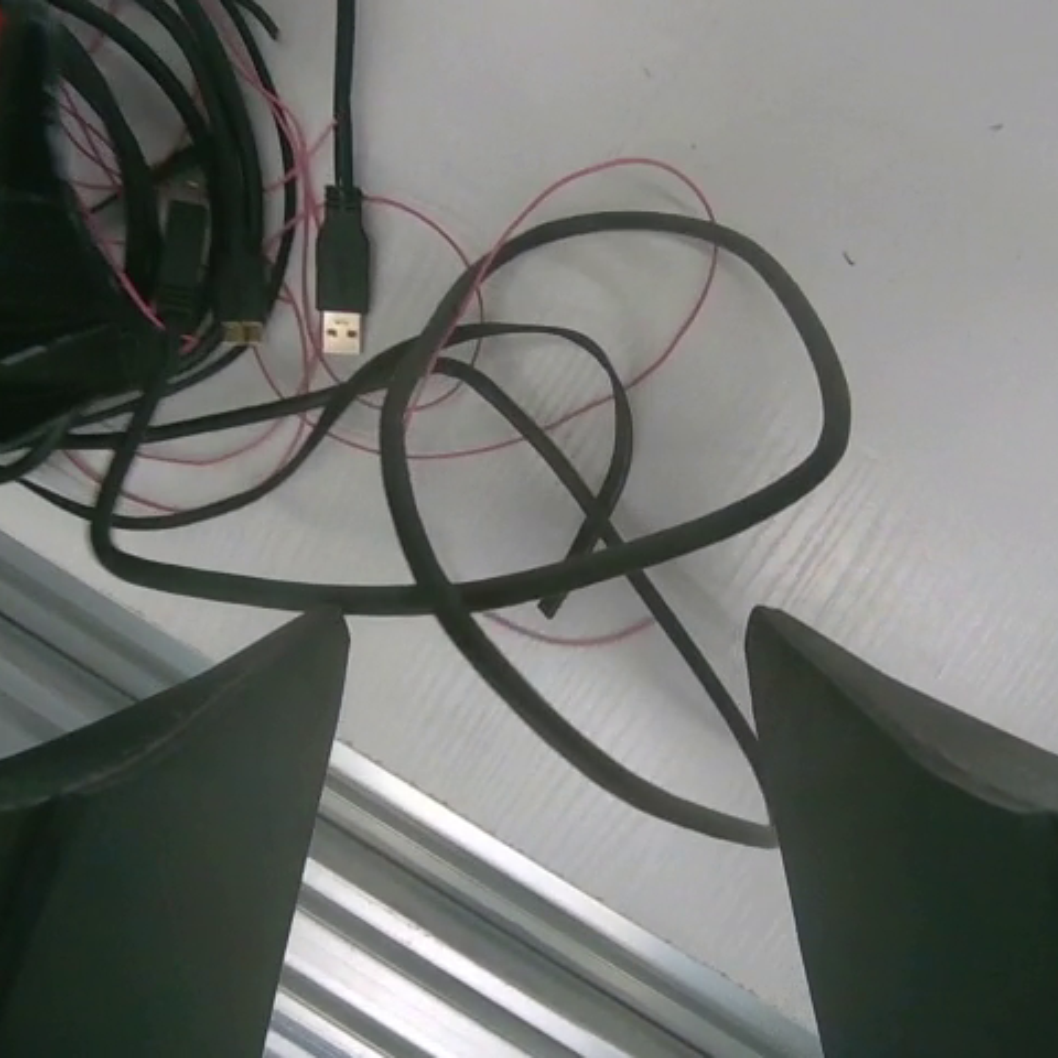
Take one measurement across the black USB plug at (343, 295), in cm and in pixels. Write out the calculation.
Physical span ≈ 4.9 cm
Edges: (343, 188), (343, 355)
Span in the image = 355 − 188 = 167 px
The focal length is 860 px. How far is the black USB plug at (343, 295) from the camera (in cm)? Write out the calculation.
Distance from the camera = focal length × physical span ÷ span in the image = 860 × 4.9 ÷ 167 = 25.2 cm
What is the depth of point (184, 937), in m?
0.09
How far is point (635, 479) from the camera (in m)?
0.26
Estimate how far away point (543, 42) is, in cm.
25.1
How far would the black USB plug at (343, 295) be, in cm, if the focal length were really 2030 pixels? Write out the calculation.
Distance from the camera = focal length × physical span ÷ span in the image = 2030 × 4.9 ÷ 167 = 59.6 cm
